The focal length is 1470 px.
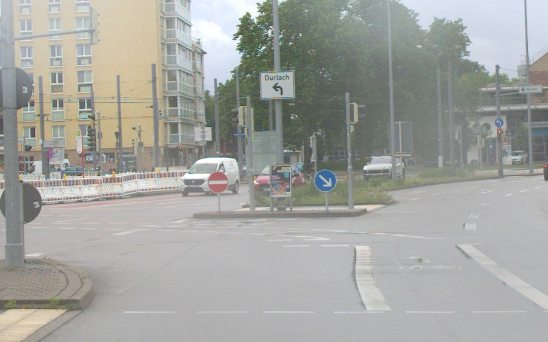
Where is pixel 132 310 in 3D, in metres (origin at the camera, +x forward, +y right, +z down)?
(15.23, -1.47, 1.44)

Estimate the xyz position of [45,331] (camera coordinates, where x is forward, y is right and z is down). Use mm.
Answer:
(13316, -2068, 1441)

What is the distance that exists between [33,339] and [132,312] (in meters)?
2.63

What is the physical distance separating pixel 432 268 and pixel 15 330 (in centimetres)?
892

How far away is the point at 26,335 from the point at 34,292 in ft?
10.1

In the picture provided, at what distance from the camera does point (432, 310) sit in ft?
49.8

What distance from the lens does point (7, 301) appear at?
15.2 m

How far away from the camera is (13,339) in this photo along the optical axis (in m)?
12.6

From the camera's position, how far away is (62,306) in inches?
591

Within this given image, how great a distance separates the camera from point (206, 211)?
40.0 meters

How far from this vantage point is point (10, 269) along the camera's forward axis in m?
19.6

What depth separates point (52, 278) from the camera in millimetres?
17970

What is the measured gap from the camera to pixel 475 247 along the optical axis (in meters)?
25.7

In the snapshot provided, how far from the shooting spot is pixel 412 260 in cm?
2274

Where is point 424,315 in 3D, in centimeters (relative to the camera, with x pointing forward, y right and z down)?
(1481, 151, 144)
